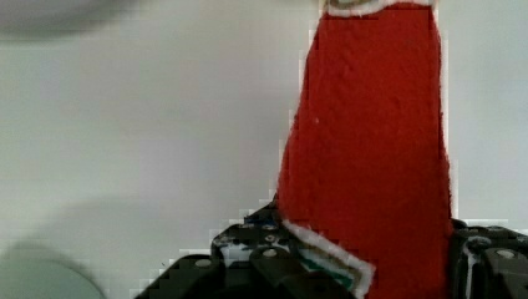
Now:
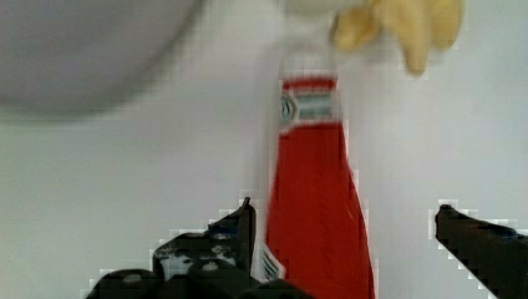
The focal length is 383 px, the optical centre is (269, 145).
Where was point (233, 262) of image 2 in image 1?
on the gripper
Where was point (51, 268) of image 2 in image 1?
out of view
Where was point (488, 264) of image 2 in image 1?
on the gripper
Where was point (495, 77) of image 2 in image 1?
out of view
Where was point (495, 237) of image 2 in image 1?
on the gripper
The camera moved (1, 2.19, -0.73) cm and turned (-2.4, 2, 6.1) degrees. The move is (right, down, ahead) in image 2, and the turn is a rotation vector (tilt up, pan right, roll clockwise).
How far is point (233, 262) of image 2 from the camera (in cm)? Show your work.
In image 1: it moves with the camera, so can't triangulate
Depth by eye ≈ 10.6 cm
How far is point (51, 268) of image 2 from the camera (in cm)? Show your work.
In image 1: out of view, so can't triangulate
Depth by eye ≈ 24.8 cm
